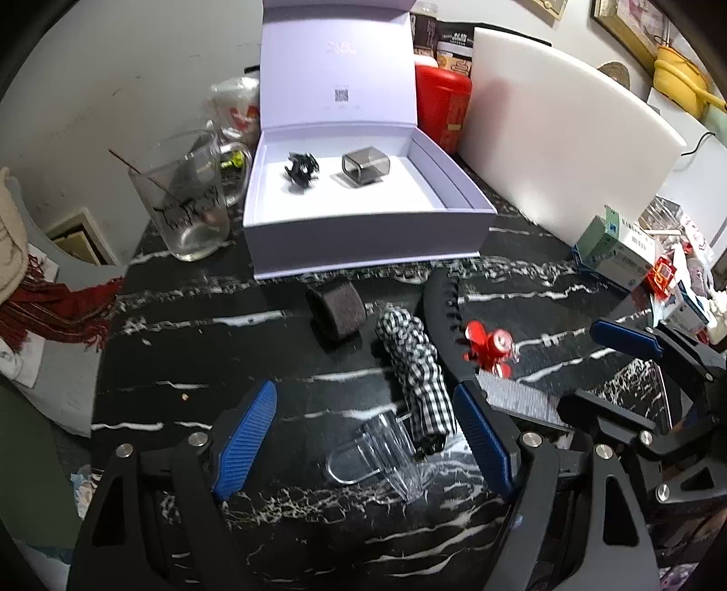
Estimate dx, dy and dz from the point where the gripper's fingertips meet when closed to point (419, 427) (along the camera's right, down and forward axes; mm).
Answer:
(32, 32, 12)

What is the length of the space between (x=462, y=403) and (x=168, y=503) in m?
0.20

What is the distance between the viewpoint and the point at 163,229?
0.20 m

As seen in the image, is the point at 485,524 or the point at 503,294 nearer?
the point at 485,524

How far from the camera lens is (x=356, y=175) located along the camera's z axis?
315mm

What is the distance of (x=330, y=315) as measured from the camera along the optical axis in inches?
7.01

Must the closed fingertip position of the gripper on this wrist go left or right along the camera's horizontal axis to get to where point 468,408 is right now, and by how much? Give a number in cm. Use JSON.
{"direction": "right", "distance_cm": 4.1}

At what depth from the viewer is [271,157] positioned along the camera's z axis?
13.47 inches

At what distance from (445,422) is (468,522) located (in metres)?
0.08

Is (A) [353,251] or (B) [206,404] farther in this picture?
(A) [353,251]

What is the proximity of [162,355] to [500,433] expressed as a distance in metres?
0.23

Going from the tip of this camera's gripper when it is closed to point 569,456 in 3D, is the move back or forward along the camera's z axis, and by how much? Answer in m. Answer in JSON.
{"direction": "back", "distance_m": 0.069}

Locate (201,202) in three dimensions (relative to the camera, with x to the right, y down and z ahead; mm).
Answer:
(-137, -90, 198)

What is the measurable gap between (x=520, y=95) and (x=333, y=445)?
44.1 cm

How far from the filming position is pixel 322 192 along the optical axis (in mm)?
313

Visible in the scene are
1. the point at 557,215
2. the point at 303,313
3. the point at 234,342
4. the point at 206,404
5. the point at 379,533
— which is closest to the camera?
the point at 379,533

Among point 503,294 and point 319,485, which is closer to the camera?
point 319,485

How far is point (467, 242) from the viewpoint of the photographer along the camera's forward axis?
25.7 cm

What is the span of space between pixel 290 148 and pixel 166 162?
0.615ft

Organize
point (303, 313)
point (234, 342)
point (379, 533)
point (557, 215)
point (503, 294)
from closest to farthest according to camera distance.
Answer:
point (379, 533) → point (234, 342) → point (303, 313) → point (503, 294) → point (557, 215)

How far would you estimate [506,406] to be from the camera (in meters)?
0.17

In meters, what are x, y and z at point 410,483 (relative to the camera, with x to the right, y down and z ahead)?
(0.029, 0.104, 0.139)

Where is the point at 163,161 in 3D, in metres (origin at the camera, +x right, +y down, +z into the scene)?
(-0.195, -0.143, 0.193)

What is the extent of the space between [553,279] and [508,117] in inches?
9.11

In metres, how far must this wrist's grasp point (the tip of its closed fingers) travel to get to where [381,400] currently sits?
0.06

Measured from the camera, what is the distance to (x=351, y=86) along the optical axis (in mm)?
300

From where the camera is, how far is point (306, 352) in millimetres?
200
